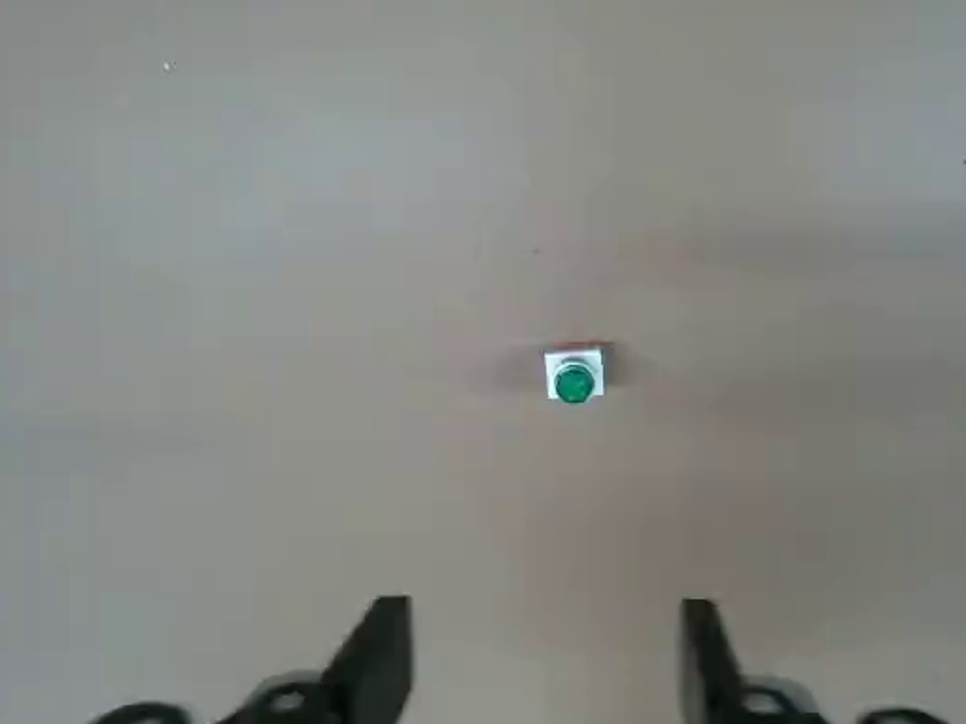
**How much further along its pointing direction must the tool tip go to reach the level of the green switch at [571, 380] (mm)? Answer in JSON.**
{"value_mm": 310}

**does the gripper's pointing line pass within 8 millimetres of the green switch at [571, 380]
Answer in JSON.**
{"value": false}

